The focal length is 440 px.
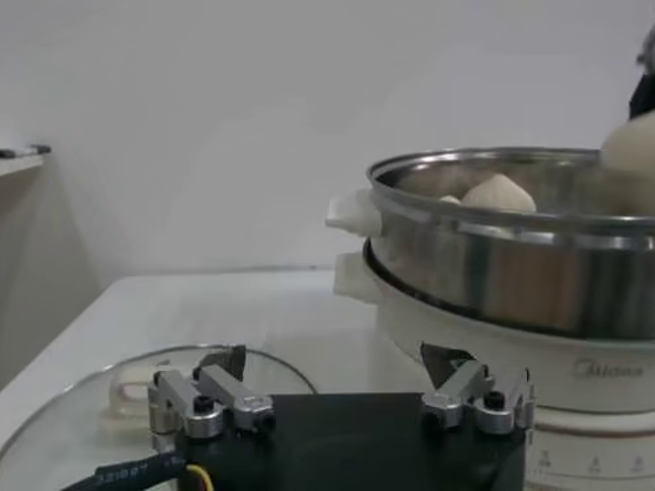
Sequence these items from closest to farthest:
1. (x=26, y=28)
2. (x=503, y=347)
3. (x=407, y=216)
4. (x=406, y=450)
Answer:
(x=406, y=450) → (x=503, y=347) → (x=407, y=216) → (x=26, y=28)

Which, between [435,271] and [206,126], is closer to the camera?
[435,271]

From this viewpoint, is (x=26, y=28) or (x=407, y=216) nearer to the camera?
(x=407, y=216)

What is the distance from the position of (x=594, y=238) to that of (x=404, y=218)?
11.6 cm

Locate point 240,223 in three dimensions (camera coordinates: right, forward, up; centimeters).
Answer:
(-14.6, 72.9, 3.7)

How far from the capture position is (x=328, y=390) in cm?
45.2

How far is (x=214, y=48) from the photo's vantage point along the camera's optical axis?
2.098 feet

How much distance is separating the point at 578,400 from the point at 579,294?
7.5 cm

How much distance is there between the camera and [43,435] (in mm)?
390

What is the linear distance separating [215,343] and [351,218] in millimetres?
281

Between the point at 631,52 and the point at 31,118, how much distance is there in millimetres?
907

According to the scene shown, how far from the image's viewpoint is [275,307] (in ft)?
2.040

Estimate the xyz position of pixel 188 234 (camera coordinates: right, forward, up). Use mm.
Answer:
(-235, 733, 19)

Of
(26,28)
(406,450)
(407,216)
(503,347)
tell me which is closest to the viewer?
(406,450)

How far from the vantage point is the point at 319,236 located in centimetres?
73.9

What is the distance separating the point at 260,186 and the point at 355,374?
36.0cm

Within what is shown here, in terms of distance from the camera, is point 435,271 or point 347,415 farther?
point 435,271

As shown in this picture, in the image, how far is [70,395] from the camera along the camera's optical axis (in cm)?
44.2

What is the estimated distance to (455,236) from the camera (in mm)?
277

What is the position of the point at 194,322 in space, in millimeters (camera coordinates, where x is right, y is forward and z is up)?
(-182, 588, -104)

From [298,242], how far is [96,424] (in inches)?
16.44

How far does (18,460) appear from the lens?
362mm

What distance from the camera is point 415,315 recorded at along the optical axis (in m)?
0.319
